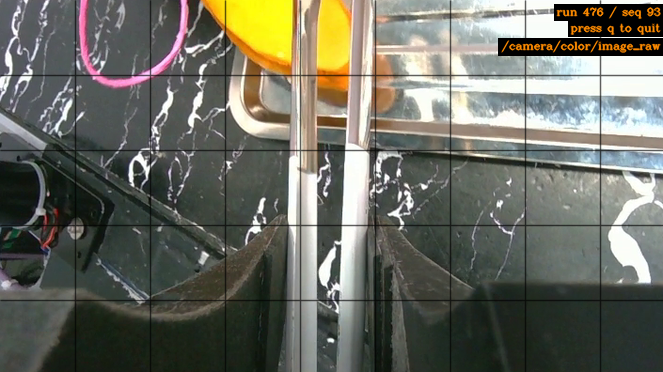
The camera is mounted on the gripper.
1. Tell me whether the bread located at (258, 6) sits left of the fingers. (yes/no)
yes
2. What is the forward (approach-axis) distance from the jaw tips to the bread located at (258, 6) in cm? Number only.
15.5
